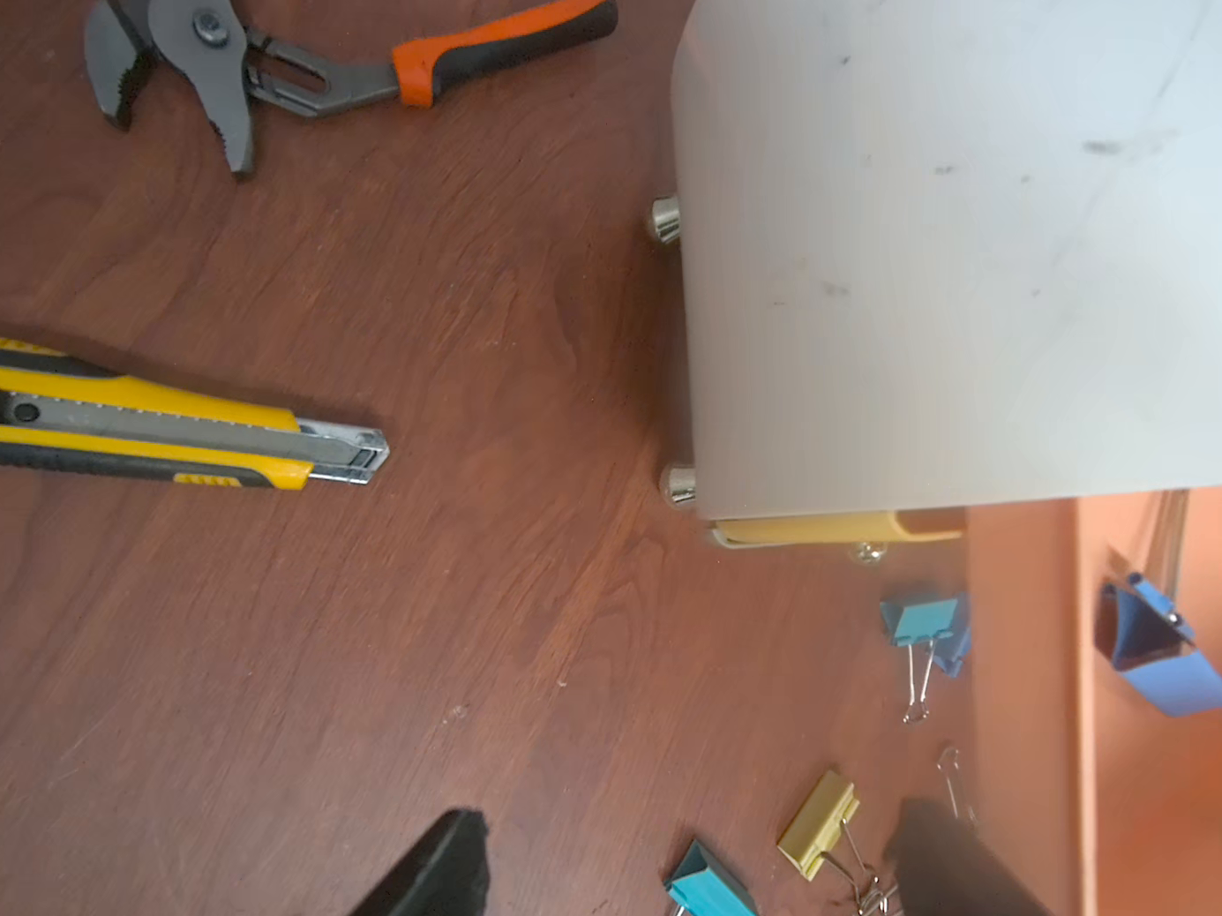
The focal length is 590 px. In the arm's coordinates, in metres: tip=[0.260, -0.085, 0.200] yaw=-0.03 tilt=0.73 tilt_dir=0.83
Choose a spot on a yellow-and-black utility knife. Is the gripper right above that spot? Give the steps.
Yellow-and-black utility knife: pixel (48, 417)
Where the gripper would land: (479, 633)
Gap right in the image ≈ -0.134 m
Gap up in the image ≈ 0.077 m
Image right, in the arm's axes = (cos(yaw), sin(yaw)) = (cos(-0.03), sin(-0.03)) = (1.000, -0.030)
Image up, in the arm's axes = (-sin(yaw), cos(yaw)) = (0.030, 1.000)
Move = gap right * image right + gap up * image up = -0.134 * (1.000, -0.030) + 0.077 * (0.030, 1.000) = (-0.132, 0.081) m
Goal = tip + move = (0.260, -0.085) + (-0.132, 0.081) = (0.128, -0.004) m
Length of the move = sqrt((-0.132)^2 + 0.081^2) = 0.155 m
Lined up (within 0.02 m)? 0.155 >= 0.02, so no
